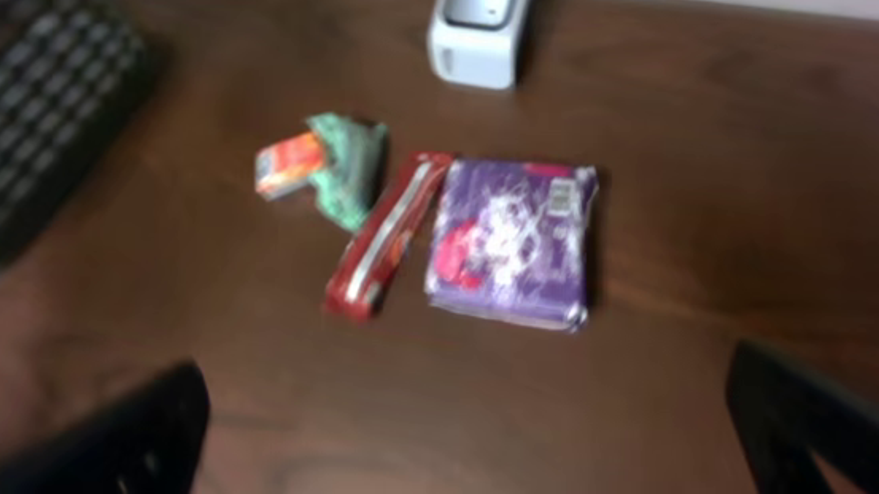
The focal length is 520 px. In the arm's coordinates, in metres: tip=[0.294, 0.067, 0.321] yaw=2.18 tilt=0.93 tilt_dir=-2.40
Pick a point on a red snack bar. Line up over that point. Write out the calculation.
Red snack bar: at (375, 250)
Spot straight below the gripper: (534, 456)
Offset right in the picture ≈ -0.126 m
Offset up in the picture ≈ 0.165 m
Picture right, in the arm's axes = (cos(yaw), sin(yaw)) = (cos(2.18), sin(2.18)) = (-0.572, 0.820)
Picture up, in the arm's axes = (-sin(yaw), cos(yaw)) = (-0.820, -0.572)
Move = offset right * picture right + offset up * picture up = -0.126 * (-0.572, 0.820) + 0.165 * (-0.820, -0.572) = (-0.063, -0.198) m
New position = tip + move = (0.294, 0.067) + (-0.063, -0.198) = (0.231, -0.131) m
Length of the move = sqrt((-0.063)^2 + (-0.198)^2) = 0.208 m
Lined up before the move (within 0.02 m)? 0.208 >= 0.02, so no
